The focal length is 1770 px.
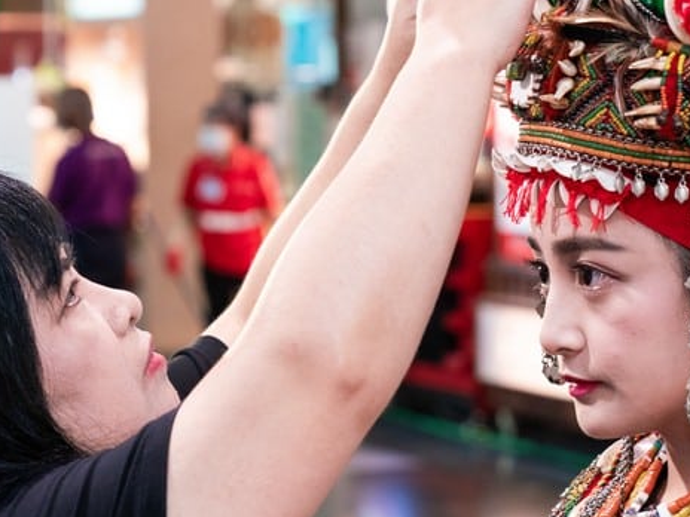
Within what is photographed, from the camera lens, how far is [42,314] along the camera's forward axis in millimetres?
1435

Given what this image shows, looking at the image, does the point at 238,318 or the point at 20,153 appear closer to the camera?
the point at 238,318

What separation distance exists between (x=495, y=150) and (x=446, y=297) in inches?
293

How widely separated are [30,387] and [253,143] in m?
9.52

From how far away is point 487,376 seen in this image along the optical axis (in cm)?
873

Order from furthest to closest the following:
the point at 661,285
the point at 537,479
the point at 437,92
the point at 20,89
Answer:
1. the point at 537,479
2. the point at 20,89
3. the point at 661,285
4. the point at 437,92

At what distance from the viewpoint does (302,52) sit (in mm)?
11723

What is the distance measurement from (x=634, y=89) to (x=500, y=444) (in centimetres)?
725

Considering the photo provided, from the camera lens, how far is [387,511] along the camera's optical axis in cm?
738

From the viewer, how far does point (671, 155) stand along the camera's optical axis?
1492 mm

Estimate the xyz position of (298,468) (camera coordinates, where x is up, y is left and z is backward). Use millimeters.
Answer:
(-143, 32, -1208)

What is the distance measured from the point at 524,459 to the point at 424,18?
713 cm

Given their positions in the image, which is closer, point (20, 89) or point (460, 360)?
point (20, 89)

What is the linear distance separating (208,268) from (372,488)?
221 cm

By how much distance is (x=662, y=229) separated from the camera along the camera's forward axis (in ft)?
4.98

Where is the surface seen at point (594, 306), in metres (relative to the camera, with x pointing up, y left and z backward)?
(-0.04, -0.22, -1.55)

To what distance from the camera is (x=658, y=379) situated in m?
1.54

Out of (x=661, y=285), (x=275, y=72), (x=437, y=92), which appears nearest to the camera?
(x=437, y=92)

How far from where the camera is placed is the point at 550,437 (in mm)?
8478

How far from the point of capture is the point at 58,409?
4.72ft

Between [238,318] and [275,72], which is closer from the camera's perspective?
[238,318]

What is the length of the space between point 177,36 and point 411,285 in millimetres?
11129

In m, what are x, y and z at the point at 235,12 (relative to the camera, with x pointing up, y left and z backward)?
(2.35, 1.04, -16.94)
